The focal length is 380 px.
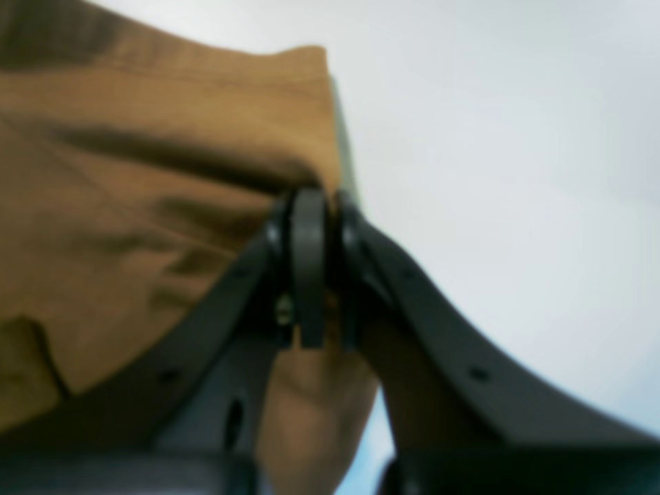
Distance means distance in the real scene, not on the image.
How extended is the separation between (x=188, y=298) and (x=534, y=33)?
0.180 meters

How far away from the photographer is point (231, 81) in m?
0.132

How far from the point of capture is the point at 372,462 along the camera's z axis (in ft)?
0.487

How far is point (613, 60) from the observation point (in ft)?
0.548

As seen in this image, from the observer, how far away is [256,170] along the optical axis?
126 mm

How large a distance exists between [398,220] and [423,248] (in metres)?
0.016

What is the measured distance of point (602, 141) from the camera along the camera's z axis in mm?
166

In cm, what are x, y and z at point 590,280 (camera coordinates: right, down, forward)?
(11.3, 1.4, 16.4)

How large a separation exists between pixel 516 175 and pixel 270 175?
10.6cm

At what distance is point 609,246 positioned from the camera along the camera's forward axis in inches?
6.48

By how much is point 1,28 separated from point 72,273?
3.26 inches

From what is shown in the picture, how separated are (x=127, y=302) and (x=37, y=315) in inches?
1.29

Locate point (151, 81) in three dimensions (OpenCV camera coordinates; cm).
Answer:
(-6.2, -5.8, 13.0)

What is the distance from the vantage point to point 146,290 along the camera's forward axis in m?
0.129

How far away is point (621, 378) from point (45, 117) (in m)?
0.247

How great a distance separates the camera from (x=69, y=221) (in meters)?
0.128

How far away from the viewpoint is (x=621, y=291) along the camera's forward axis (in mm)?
165

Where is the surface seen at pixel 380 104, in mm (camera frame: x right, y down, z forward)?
(21, -60, 157)
